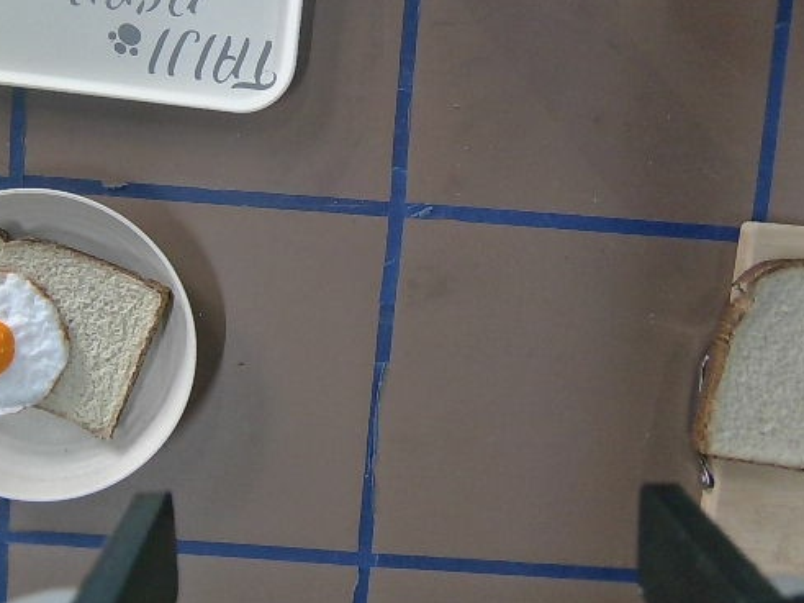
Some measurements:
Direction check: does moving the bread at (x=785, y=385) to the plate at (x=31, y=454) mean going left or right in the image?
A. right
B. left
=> B
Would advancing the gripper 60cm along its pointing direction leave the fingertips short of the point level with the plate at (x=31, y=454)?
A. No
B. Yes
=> A
